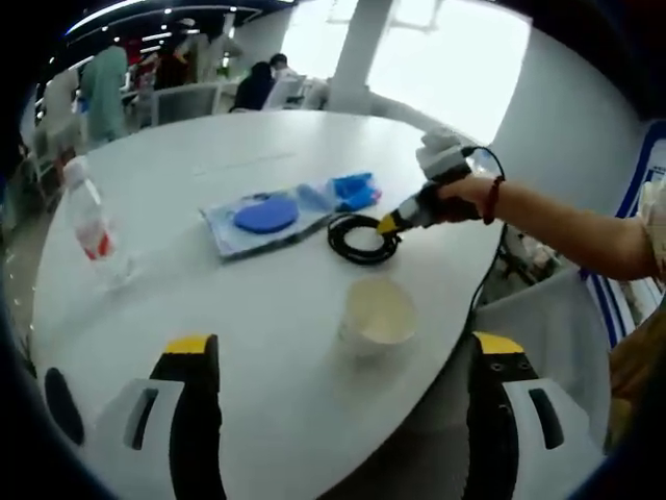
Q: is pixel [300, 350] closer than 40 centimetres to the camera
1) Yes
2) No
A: 1
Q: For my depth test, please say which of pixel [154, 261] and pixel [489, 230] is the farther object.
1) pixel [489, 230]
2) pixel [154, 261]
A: 1
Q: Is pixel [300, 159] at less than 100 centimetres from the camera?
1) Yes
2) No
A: 1
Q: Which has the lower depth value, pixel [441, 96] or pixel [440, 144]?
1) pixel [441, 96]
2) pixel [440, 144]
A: 2
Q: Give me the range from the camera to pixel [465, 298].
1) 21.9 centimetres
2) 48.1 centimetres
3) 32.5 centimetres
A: 3
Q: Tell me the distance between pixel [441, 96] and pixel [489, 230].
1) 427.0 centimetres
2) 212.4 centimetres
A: 2
